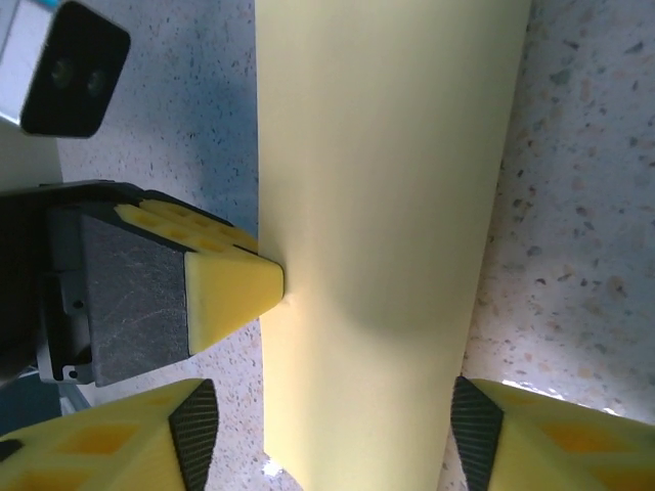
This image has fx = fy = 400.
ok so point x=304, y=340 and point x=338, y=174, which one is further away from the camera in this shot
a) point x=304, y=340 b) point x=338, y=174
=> a
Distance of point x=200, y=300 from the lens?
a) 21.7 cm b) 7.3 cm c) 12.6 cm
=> c
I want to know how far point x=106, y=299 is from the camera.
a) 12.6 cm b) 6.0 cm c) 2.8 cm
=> a
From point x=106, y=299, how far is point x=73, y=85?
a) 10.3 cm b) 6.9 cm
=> b
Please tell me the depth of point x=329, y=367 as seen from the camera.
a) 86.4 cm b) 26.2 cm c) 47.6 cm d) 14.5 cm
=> d
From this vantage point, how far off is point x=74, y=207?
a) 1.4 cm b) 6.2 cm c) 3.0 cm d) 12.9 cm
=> d
